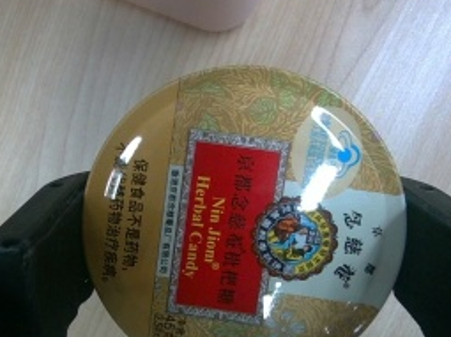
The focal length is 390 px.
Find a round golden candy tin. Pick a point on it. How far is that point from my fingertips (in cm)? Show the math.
Where the fingertips would meet: pixel (232, 211), depth ~ 11.4 cm
Round golden candy tin: pixel (244, 216), depth ~ 8.0 cm
Ahead = object depth - fingertip depth = 8.0 - 11.4 = -3.4 cm
Right of the fingertips ~ 0.0 cm
Down from the fingertips ~ -0.1 cm
Total distance = sqrt(ahead**2 + right**2 + down**2) = sqrt((-3.4)**2 + 0.0**2 + (-0.1)**2) = 3.4 cm
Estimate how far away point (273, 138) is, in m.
0.078
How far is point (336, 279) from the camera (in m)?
0.082
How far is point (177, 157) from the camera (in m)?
0.080
